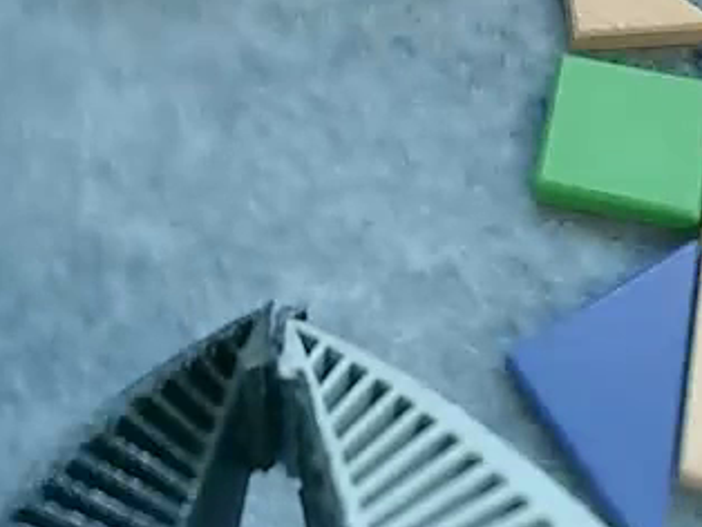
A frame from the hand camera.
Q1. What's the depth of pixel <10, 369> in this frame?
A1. Roughly 22.0 centimeters

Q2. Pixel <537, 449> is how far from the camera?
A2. Roughly 20.5 centimeters

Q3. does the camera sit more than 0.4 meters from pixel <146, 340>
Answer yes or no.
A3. No

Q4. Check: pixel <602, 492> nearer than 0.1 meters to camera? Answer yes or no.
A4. No

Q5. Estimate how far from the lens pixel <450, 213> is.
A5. Roughly 22.4 centimeters

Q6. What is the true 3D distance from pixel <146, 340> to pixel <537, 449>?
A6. Roughly 8.5 centimeters

